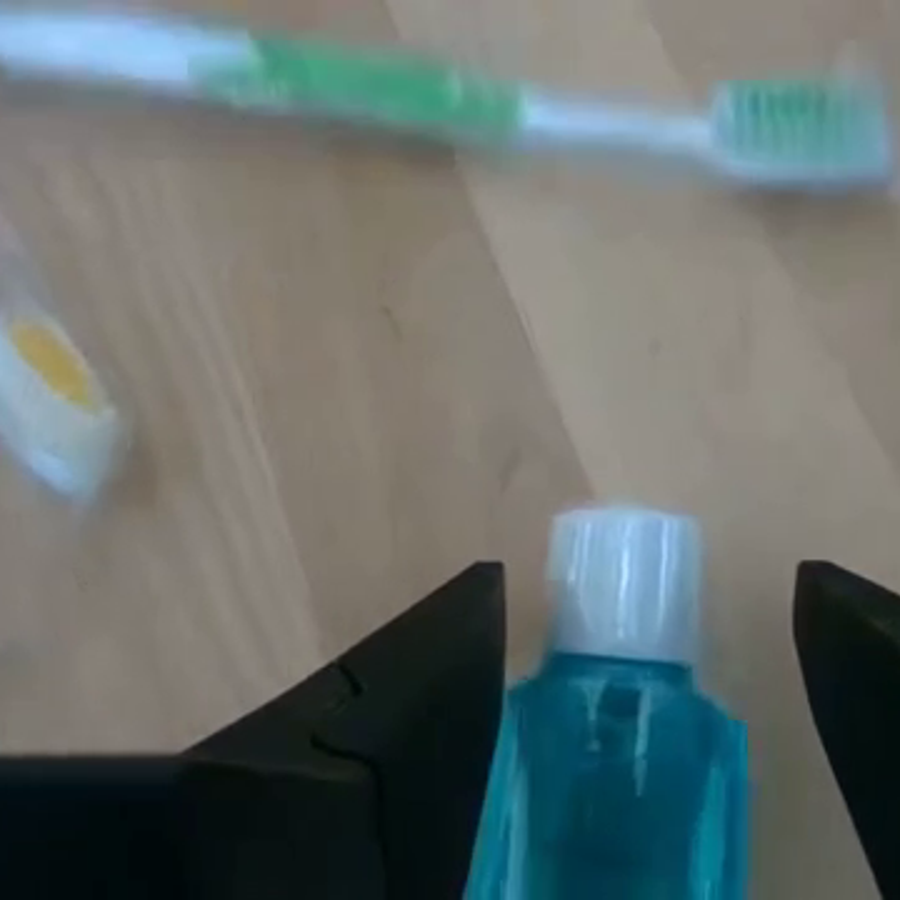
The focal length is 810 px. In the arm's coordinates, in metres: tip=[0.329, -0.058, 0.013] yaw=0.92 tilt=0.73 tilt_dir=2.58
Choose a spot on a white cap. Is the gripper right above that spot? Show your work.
White cap: pixel (626, 548)
Where the gripper would land: (649, 592)
Error right in the image ≈ -0.003 m
Error up in the image ≈ 0.005 m
Image right, in the arm's axes = (cos(yaw), sin(yaw)) = (cos(0.92), sin(0.92)) = (0.606, 0.796)
Image up, in the arm's axes = (-sin(yaw), cos(yaw)) = (-0.796, 0.606)
Move = error right × image right + error up × image up = -0.003 × (0.606, 0.796) + 0.005 × (-0.796, 0.606) = (-0.006, 0.001) m
Target = tip + move = (0.329, -0.058) + (-0.006, 0.001) = (0.323, -0.057) m
Length of the move = √((-0.006)² + 0.001²) = 0.006 m
Lined up (within 0.02 m)? 0.006 < 0.02, so yes
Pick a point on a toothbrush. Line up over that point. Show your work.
Toothbrush: pixel (786, 133)
Where the gripper would land: (649, 592)
Error right in the image ≈ 0.025 m
Error up in the image ≈ 0.077 m
Image right, in the arm's axes = (cos(yaw), sin(yaw)) = (cos(0.92), sin(0.92)) = (0.606, 0.796)
Image up, in the arm's axes = (-sin(yaw), cos(yaw)) = (-0.796, 0.606)
Move = error right × image right + error up × image up = 0.025 × (0.606, 0.796) + 0.077 × (-0.796, 0.606) = (-0.046, 0.067) m
Target = tip + move = (0.329, -0.058) + (-0.046, 0.067) = (0.283, 0.009) m
Length of the move = √((-0.046)² + 0.067²) = 0.081 m
Lined up before moving (within 0.02 m)? 0.081 ≥ 0.02, so no
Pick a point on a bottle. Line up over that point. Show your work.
Bottle: pixel (613, 798)
Where the gripper would land: (649, 592)
Error right in the image ≈ -0.004 m
Error up in the image ≈ -0.026 m
Image right, in the arm's axes = (cos(yaw), sin(yaw)) = (cos(0.92), sin(0.92)) = (0.606, 0.796)
Image up, in the arm's axes = (-sin(yaw), cos(yaw)) = (-0.796, 0.606)
Move = error right × image right + error up × image up = -0.004 × (0.606, 0.796) + (-0.026) × (-0.796, 0.606) = (0.018, -0.019) m
Target = tip + move = (0.329, -0.058) + (0.018, -0.019) = (0.347, -0.077) m
Length of the move = √(0.018² + (-0.019)²) = 0.026 m
Lined up before moving (within 0.02 m)? 0.026 ≥ 0.02, so no
